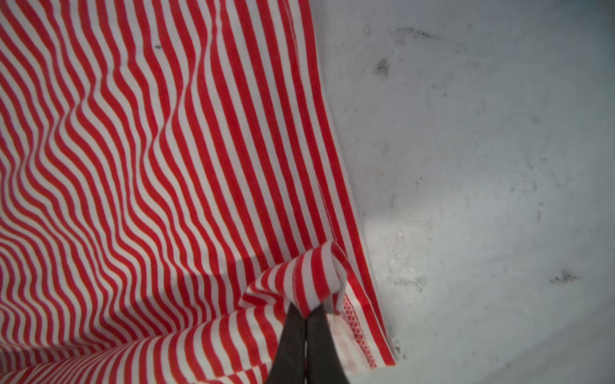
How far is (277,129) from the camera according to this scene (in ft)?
0.393

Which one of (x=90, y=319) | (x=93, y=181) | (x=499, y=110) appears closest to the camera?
(x=499, y=110)

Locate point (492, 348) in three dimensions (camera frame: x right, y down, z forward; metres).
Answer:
(0.111, 0.090, 0.127)

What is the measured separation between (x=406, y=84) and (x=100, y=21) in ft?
0.564

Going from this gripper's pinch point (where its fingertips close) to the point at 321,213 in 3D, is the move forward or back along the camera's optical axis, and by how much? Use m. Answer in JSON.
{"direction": "forward", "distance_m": 0.030}

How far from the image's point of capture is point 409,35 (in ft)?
0.354

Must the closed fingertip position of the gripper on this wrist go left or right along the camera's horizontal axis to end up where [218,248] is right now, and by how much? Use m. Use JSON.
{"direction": "left", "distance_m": 0.052}

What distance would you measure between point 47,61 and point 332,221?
190 millimetres

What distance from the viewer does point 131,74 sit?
125mm

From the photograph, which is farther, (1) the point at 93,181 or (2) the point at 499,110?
(1) the point at 93,181

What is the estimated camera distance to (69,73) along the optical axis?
0.128m

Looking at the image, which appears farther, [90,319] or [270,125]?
[90,319]

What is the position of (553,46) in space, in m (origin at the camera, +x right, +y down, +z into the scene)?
(0.119, -0.062, 0.103)

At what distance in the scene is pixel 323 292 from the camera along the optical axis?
86mm

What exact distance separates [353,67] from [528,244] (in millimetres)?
130

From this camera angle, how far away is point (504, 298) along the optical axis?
4.83 inches

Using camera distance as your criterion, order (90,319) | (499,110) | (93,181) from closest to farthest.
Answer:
1. (499,110)
2. (93,181)
3. (90,319)

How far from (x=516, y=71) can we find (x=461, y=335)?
13.8 cm

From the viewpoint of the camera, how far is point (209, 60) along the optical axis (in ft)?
0.383

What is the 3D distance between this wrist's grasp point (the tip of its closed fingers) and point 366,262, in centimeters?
5.0

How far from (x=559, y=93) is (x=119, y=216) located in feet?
0.835

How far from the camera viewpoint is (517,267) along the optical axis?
119 millimetres

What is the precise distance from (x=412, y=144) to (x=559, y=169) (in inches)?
2.91

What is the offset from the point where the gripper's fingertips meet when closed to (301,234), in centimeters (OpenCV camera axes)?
(0.0, -2.3, 3.3)

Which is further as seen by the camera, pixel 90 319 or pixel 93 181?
pixel 90 319

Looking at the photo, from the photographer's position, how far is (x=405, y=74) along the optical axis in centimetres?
11.1

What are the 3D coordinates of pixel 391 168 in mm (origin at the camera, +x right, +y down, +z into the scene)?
(48, -9, 118)
